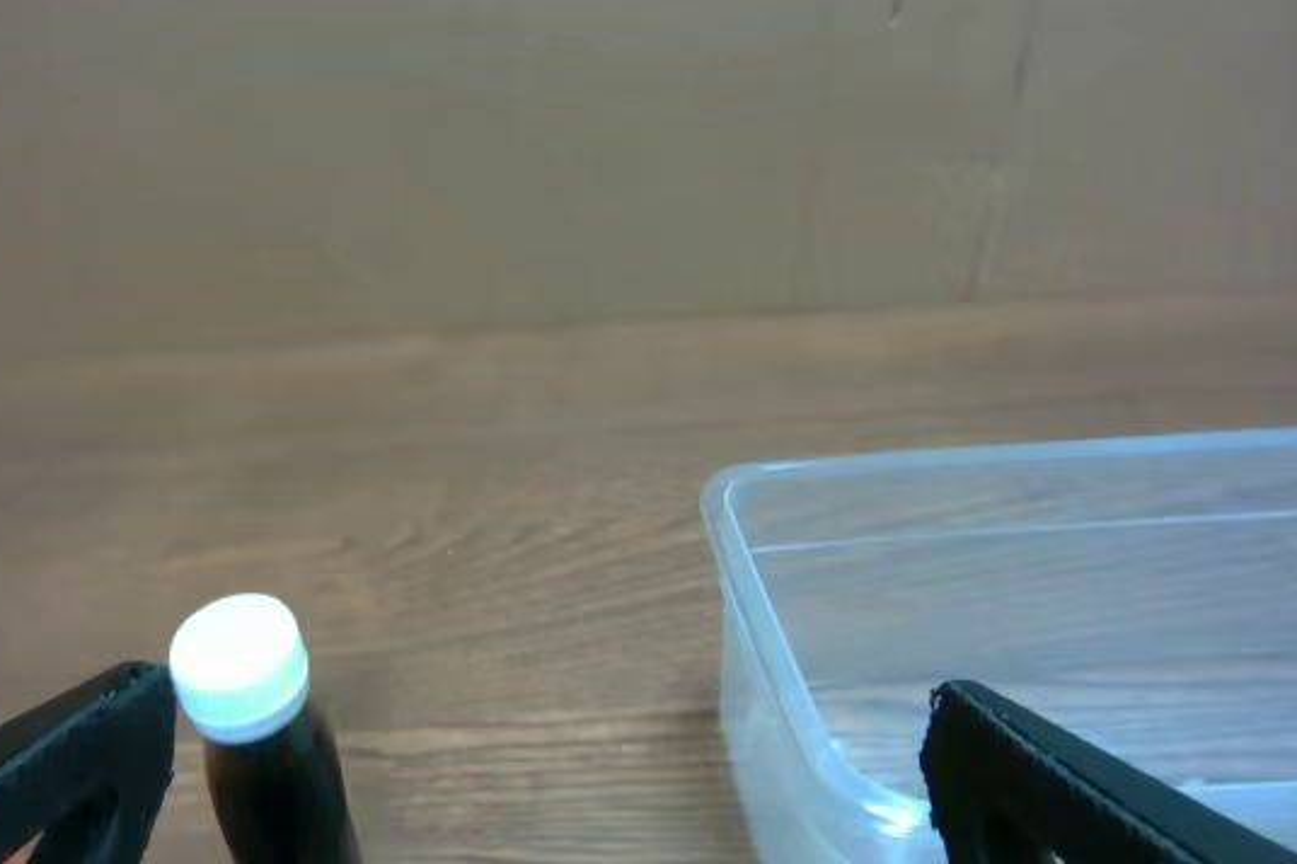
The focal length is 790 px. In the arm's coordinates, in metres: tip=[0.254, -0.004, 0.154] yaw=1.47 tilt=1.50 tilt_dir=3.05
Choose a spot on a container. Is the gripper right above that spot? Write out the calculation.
Container: pixel (1085, 572)
Spot straight below the gripper: below the picture
Offset right in the picture ~ 0.193 m
Offset up in the picture ~ 0.156 m
Picture right, in the arm's axes = (cos(yaw), sin(yaw)) = (cos(1.47), sin(1.47)) = (0.101, 0.995)
Picture up, in the arm's axes = (-sin(yaw), cos(yaw)) = (-0.995, 0.101)
Move = offset right * picture right + offset up * picture up = 0.193 * (0.101, 0.995) + 0.156 * (-0.995, 0.101) = (-0.136, 0.208) m
New position = tip + move = (0.254, -0.004) + (-0.136, 0.208) = (0.118, 0.204) m
Length of the move = sqrt((-0.136)**2 + 0.208**2) = 0.249 m
Lined up (within 0.02 m)? 0.249 >= 0.02, so no
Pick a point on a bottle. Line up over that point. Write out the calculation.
Bottle: pixel (240, 649)
Spot straight below the gripper: below the picture
Offset right in the picture ~ -0.071 m
Offset up in the picture ~ 0.065 m
Picture right, in the arm's axes = (cos(yaw), sin(yaw)) = (cos(1.47), sin(1.47)) = (0.101, 0.995)
Picture up, in the arm's axes = (-sin(yaw), cos(yaw)) = (-0.995, 0.101)
Move = offset right * picture right + offset up * picture up = -0.071 * (0.101, 0.995) + 0.065 * (-0.995, 0.101) = (-0.072, -0.064) m
New position = tip + move = (0.254, -0.004) + (-0.072, -0.064) = (0.182, -0.068) m
Length of the move = sqrt((-0.072)**2 + (-0.064)**2) = 0.096 m
Already lined up (within 0.02 m)? 0.096 >= 0.02, so no
